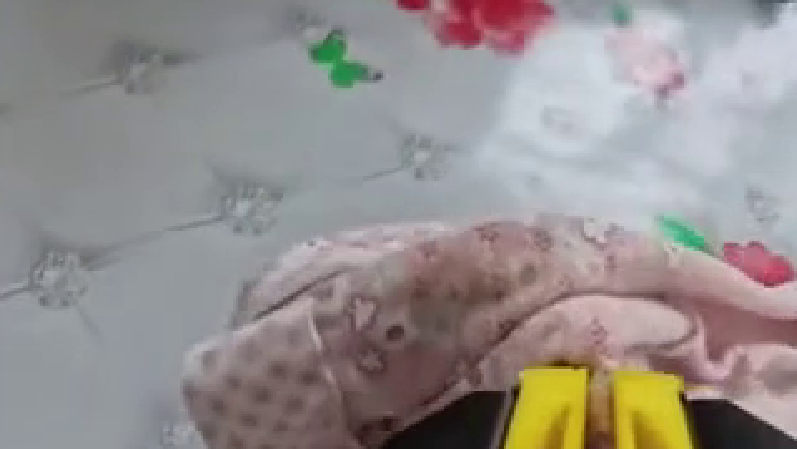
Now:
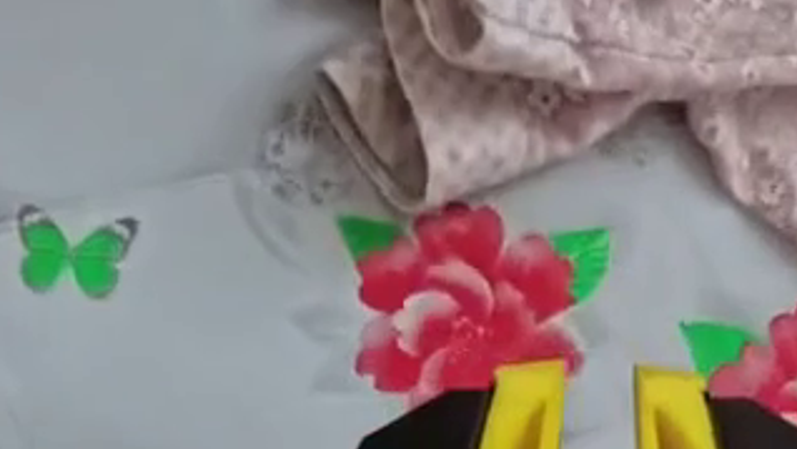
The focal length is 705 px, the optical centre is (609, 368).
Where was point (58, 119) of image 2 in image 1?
[38, 441]
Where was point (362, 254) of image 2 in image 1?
out of view
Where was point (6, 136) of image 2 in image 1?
out of view
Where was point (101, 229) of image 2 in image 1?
out of view
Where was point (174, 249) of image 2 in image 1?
out of view
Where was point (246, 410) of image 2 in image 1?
out of view
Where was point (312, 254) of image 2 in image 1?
out of view
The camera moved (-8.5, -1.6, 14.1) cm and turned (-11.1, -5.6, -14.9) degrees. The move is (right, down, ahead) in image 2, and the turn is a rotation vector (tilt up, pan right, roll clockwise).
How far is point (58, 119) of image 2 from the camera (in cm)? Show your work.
Match in image 1: (38, 441)
Lens distortion: too large to triangulate
Estimated depth ≈ 17.3 cm
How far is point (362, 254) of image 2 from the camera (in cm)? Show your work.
Match in image 1: out of view, so can't triangulate
Estimated depth ≈ 22.0 cm
